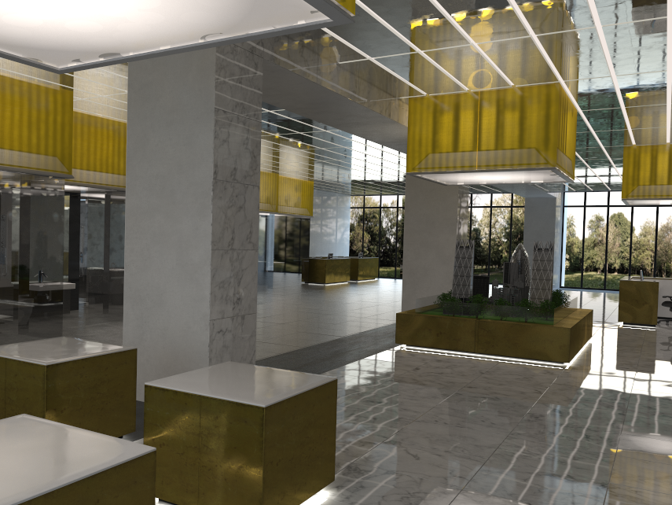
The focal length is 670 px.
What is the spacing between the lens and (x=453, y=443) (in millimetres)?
9105

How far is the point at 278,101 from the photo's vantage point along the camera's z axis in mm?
13854

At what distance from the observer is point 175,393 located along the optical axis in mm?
5914

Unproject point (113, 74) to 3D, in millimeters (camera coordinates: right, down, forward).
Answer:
(-4540, -3725, 13360)

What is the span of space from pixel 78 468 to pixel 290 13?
3.41 meters

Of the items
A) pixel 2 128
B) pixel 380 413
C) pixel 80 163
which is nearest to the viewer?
pixel 380 413

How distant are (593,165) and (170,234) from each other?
81.8ft

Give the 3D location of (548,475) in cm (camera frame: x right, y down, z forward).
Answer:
(226, 247, 816)

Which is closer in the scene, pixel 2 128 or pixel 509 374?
pixel 2 128

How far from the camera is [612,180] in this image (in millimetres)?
37681

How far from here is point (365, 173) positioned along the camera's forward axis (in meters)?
34.3

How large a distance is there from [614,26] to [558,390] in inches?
239

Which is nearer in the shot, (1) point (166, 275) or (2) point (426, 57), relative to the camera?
(1) point (166, 275)

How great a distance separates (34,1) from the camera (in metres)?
4.34

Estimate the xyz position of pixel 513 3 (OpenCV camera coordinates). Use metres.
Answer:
(2.43, -3.52, 10.40)

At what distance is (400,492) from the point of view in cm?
714

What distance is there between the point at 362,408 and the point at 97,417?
4481mm

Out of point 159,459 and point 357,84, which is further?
point 357,84

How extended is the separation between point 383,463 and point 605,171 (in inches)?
1116

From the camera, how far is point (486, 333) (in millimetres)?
16206

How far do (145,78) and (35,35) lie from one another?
4.81 m

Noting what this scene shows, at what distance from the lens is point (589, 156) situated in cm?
2793

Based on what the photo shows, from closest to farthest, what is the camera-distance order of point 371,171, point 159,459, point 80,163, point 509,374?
1. point 159,459
2. point 509,374
3. point 80,163
4. point 371,171
